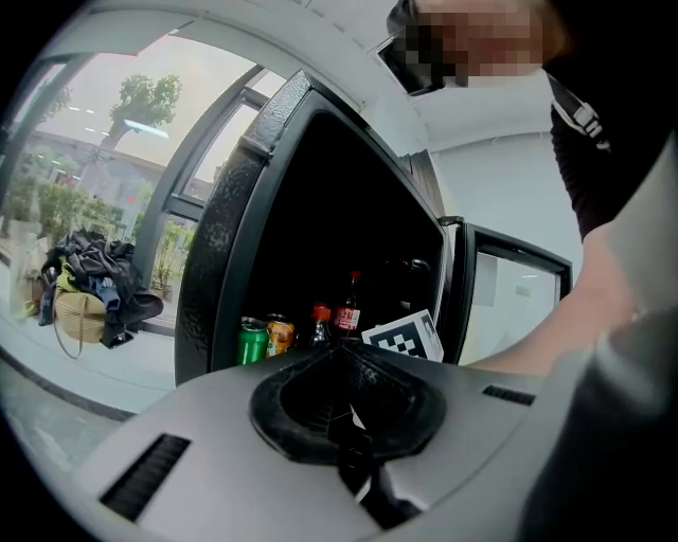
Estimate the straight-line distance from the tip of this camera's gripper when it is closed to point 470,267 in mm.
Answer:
273

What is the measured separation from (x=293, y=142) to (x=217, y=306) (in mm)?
115

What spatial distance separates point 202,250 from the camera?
0.217 ft

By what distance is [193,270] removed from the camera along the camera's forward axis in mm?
64

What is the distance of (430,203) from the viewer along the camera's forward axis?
9.51 inches

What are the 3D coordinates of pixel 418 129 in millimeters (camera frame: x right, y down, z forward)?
(918, -1640, 1379)

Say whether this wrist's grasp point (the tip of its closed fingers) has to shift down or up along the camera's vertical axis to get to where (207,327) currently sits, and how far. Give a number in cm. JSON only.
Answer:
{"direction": "up", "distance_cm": 2.3}

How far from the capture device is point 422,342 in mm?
139

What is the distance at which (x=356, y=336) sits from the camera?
1.121 ft

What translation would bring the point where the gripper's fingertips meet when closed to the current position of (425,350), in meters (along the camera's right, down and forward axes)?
(0.077, 0.027, 0.027)

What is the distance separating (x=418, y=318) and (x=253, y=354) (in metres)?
0.21

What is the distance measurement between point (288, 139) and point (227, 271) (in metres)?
0.10

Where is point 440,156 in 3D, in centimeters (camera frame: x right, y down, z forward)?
(125.3, -143.3, 154.5)

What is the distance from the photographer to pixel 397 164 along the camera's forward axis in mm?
170

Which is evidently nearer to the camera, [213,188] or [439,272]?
[213,188]

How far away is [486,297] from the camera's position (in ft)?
0.86

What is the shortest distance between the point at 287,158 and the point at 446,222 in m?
0.31

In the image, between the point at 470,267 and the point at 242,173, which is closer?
the point at 242,173

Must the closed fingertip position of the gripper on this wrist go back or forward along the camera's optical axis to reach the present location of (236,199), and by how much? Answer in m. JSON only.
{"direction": "back", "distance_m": 0.036}

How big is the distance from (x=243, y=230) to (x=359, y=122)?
0.511 ft

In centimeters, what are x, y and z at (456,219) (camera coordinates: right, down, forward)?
(23.1, -10.1, 26.9)

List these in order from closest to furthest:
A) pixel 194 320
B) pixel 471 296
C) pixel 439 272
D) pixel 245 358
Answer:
pixel 194 320 → pixel 245 358 → pixel 471 296 → pixel 439 272

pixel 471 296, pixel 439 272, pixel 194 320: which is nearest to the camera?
pixel 194 320

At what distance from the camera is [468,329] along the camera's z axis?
25.8cm

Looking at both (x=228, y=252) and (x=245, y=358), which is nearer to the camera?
(x=228, y=252)

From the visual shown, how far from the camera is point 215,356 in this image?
70mm
